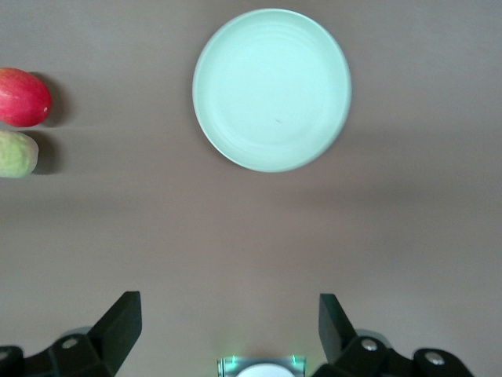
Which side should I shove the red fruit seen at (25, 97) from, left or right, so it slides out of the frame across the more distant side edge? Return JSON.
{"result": "left"}
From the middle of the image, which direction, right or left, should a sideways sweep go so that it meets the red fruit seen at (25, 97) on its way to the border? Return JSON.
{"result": "left"}
